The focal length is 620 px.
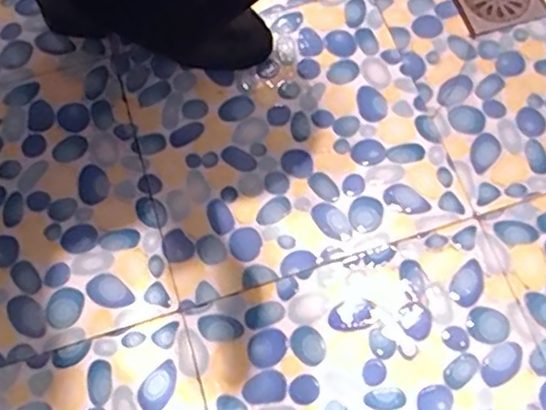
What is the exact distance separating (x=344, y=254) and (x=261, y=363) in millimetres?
129

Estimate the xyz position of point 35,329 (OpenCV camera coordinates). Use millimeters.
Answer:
(-219, 115, 588)

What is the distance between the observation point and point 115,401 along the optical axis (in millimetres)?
562

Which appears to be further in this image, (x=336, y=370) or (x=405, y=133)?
(x=405, y=133)

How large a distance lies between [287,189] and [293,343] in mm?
153

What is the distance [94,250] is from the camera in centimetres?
61.6

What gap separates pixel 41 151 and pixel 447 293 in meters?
0.434

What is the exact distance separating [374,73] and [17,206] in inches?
15.61

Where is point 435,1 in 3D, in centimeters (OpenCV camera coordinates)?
(18.9, -23.6, 71.4)

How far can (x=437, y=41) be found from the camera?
0.690 meters

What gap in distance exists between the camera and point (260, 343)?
1.887ft

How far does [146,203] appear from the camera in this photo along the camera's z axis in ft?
2.075

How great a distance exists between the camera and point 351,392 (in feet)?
1.817

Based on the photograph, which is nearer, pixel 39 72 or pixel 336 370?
pixel 336 370

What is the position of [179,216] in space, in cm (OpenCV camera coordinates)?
(-9.2, 1.1, 62.6)

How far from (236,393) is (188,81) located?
0.333 m

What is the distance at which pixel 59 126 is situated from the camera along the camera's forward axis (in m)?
0.668

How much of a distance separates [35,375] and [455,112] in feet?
1.598

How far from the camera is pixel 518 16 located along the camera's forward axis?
70.3cm

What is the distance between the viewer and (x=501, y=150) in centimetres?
63.4
